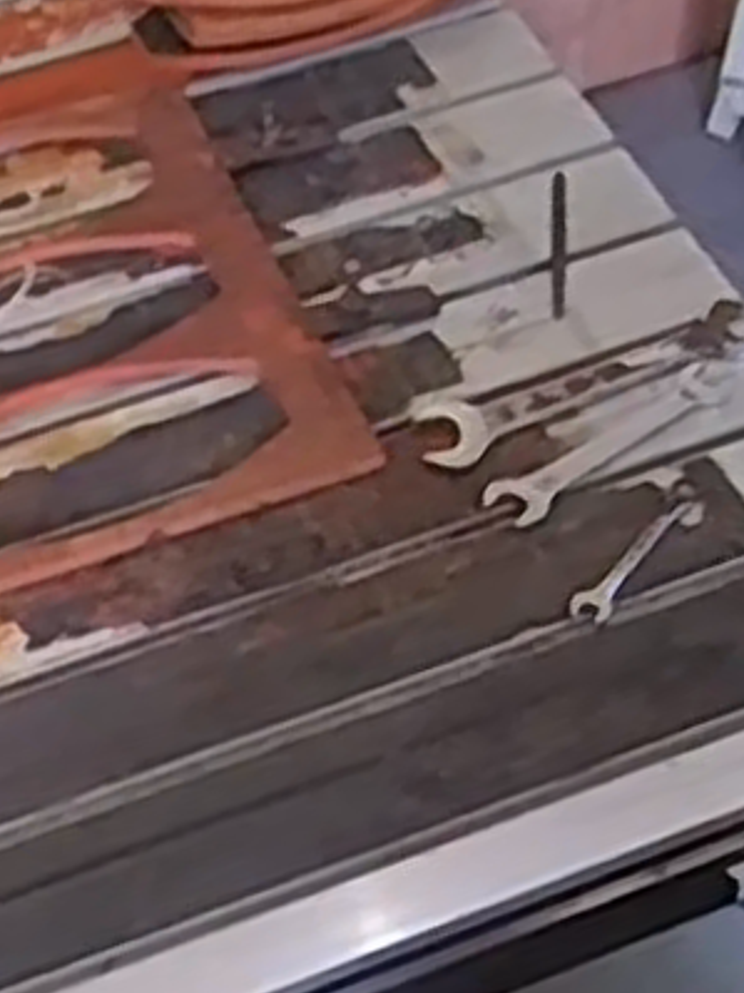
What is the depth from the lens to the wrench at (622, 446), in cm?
113.0
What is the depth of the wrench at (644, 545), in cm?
106.2
